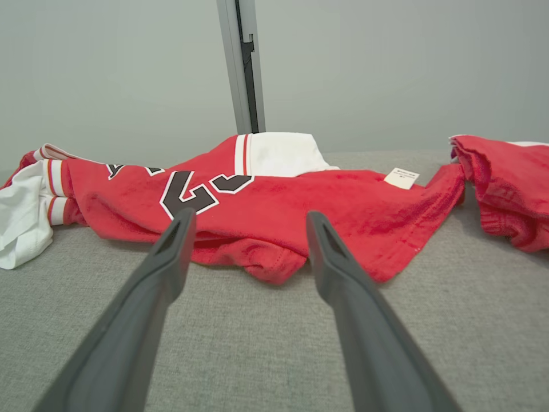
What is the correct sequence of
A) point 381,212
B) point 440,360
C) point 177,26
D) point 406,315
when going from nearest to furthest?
point 440,360 < point 406,315 < point 381,212 < point 177,26

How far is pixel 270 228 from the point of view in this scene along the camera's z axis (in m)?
0.207

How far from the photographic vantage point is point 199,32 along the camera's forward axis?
57.3cm

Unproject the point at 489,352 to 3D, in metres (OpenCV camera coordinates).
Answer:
(0.119, 0.081, 0.160)

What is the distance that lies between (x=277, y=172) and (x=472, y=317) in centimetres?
20.6

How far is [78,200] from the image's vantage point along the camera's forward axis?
0.240 m

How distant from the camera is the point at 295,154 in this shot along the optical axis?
1.101 ft

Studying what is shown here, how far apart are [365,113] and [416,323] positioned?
1.846 ft

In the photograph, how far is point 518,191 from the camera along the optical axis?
201 millimetres

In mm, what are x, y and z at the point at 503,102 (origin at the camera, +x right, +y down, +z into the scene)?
(481, -218, 606)

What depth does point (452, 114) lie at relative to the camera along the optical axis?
63.0 centimetres

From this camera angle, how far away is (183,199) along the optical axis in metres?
0.240

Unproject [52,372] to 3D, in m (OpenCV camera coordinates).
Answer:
(-0.137, 0.103, 0.160)

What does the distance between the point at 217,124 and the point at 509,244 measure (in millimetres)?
611

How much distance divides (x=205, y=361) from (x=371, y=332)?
130mm

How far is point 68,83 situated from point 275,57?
20.27 inches

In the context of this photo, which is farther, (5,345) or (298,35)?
(298,35)

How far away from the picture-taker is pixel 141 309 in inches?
2.54

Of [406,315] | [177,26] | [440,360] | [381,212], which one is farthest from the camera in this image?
[177,26]

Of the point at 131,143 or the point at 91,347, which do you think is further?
the point at 131,143

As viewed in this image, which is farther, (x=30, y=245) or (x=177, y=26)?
(x=177, y=26)

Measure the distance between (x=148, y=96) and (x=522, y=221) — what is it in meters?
0.715

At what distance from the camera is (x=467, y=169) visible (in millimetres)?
247
